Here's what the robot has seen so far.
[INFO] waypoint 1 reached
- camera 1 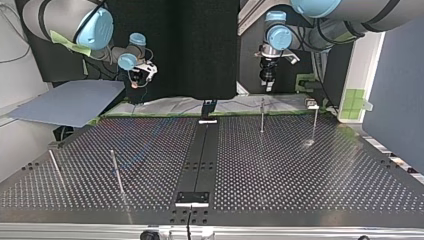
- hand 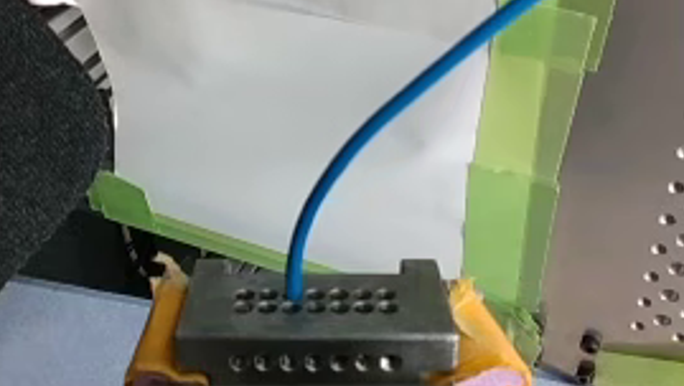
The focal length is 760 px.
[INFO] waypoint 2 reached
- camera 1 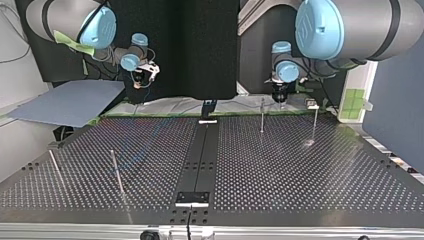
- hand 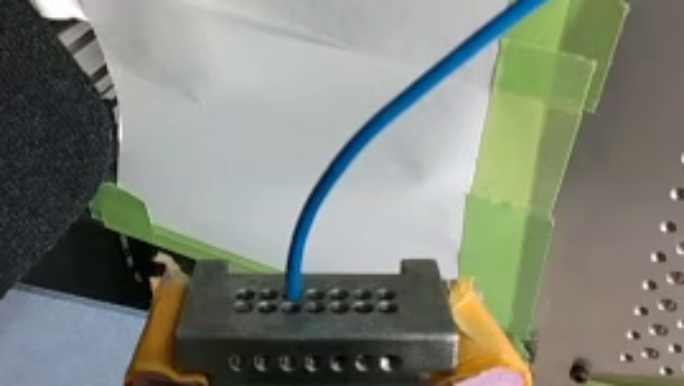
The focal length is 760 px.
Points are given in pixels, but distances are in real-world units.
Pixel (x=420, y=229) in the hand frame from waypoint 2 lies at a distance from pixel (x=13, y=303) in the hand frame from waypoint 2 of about 32 centimetres.
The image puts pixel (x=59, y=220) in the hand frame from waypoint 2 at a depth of 49 centimetres.
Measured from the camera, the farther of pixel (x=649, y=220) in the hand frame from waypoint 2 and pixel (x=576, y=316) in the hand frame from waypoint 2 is pixel (x=576, y=316) in the hand frame from waypoint 2.
